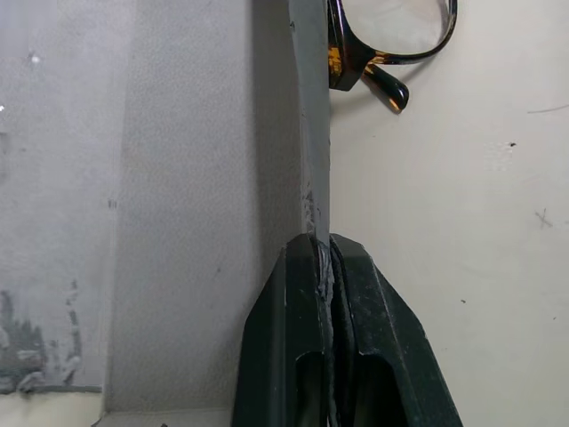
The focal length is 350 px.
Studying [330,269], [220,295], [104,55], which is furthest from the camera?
[104,55]

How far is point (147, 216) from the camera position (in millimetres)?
108

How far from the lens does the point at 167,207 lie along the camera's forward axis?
108 mm

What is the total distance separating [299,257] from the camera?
0.263 ft

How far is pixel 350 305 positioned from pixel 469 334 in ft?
0.170

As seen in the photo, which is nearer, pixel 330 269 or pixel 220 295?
pixel 330 269

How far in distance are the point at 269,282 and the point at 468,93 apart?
0.291 feet

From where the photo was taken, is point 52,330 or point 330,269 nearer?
point 330,269

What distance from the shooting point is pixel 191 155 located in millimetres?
112

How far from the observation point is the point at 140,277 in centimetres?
10.2

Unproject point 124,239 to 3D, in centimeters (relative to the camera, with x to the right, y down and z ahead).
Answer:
(-4.9, 0.7, 10.7)

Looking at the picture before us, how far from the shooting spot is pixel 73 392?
3.85 inches

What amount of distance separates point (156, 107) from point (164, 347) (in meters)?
0.077

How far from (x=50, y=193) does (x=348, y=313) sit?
106 millimetres

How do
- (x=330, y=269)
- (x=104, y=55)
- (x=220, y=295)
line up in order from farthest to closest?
(x=104, y=55) → (x=220, y=295) → (x=330, y=269)

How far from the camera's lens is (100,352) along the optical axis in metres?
0.098

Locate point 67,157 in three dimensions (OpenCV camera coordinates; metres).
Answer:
(-0.074, -0.020, 0.118)

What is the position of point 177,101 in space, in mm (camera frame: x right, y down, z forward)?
(-36, -38, 118)

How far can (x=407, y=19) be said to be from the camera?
0.119m

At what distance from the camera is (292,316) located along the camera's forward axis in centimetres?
6.5

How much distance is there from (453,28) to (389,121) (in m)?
0.039

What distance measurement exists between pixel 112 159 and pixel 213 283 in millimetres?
55
